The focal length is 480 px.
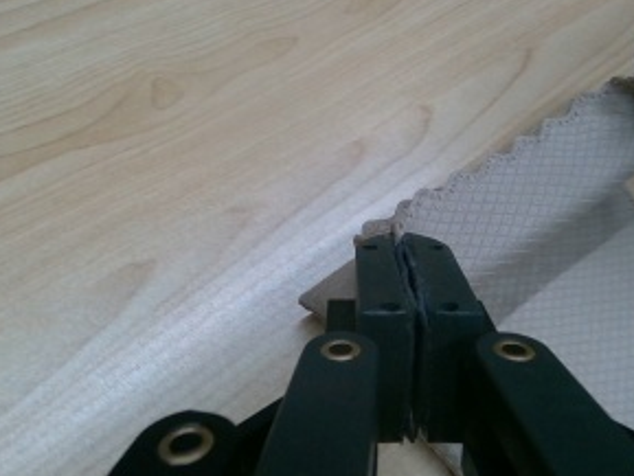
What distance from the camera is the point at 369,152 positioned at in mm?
172

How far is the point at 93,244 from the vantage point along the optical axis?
5.83 inches

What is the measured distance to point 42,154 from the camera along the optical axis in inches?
6.38

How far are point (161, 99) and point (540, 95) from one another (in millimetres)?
151

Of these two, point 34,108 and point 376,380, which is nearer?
point 376,380

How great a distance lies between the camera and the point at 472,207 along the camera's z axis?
116mm

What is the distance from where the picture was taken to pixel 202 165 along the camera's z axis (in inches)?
6.47

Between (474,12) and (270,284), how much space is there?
163mm

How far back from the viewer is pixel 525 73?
19.9cm

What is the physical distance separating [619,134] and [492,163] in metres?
0.040

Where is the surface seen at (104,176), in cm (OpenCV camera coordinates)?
(-6.9, -2.0, 16.0)

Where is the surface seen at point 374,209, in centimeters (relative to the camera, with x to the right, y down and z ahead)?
(2.0, -1.0, 16.1)

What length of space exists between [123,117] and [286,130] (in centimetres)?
5.6

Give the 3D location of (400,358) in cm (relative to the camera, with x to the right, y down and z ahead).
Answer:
(1.4, 2.0, 7.7)

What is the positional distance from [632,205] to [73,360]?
19.1 cm

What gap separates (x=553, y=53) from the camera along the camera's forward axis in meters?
0.207

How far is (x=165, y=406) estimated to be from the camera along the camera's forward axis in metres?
0.127

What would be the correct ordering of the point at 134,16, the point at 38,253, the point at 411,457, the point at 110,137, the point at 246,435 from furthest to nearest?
the point at 134,16
the point at 110,137
the point at 38,253
the point at 411,457
the point at 246,435

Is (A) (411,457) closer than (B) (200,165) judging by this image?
Yes

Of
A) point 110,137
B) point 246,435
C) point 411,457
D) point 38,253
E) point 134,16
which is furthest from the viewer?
point 134,16

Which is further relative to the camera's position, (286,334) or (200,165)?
(200,165)

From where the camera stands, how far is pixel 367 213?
0.524ft

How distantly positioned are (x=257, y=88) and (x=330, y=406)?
14.7cm
